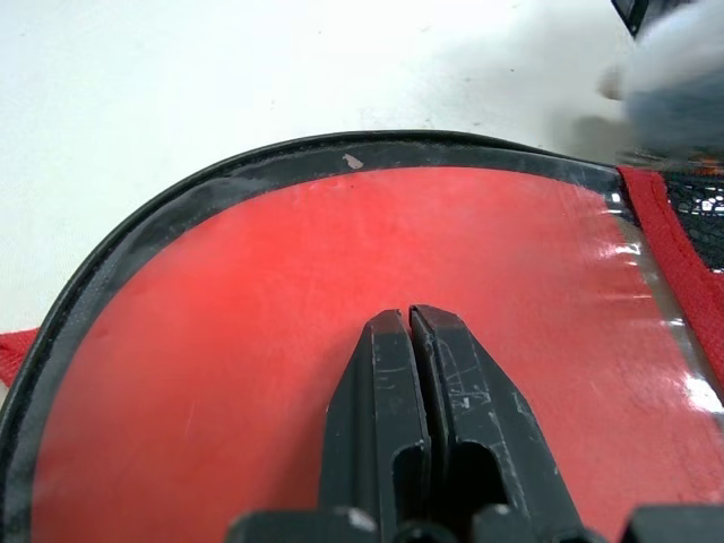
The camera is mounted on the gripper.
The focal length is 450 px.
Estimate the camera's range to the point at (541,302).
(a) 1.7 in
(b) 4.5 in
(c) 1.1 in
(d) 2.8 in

(b)

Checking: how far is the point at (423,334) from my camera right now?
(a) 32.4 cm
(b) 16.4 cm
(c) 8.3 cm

(c)

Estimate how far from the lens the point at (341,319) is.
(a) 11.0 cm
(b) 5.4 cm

(a)

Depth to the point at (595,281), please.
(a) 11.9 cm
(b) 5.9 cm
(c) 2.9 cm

(a)

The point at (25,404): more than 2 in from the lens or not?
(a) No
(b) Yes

(b)

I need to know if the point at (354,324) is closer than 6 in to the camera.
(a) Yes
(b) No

(a)

